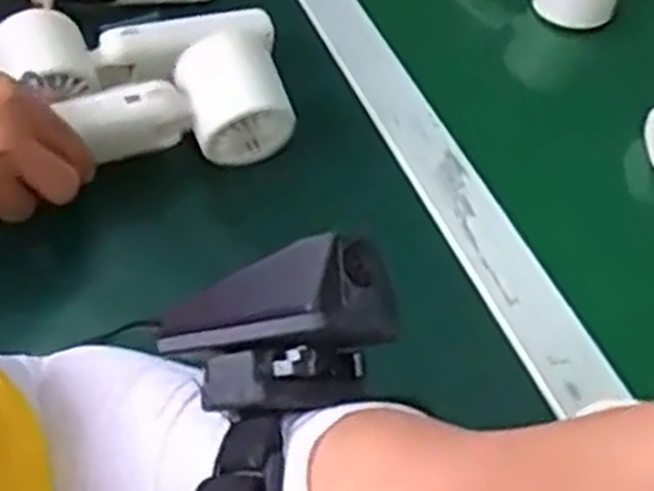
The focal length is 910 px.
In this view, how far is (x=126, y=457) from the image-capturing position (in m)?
0.280

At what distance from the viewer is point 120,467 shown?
0.918 feet

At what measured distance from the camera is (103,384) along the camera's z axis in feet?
1.002

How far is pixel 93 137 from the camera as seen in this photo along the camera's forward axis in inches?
18.72

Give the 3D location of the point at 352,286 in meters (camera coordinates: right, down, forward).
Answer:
(0.006, 0.010, 0.235)

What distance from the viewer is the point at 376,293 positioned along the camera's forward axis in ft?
0.784

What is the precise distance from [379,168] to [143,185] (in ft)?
0.439

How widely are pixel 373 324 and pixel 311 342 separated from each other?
1.7 centimetres

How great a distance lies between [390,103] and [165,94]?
146mm

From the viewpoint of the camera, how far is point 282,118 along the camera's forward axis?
0.502 meters

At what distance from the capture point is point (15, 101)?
0.399m

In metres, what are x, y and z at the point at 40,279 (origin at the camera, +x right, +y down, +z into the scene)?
(-0.161, 0.019, 0.497)

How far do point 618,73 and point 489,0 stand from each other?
0.109 m

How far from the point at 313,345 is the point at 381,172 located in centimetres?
29.5

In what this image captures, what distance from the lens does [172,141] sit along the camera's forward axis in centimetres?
49.8

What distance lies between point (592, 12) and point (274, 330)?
0.502m

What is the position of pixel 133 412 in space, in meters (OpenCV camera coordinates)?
(-0.062, 0.053, 0.289)

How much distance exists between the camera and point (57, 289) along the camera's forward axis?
19.76 inches
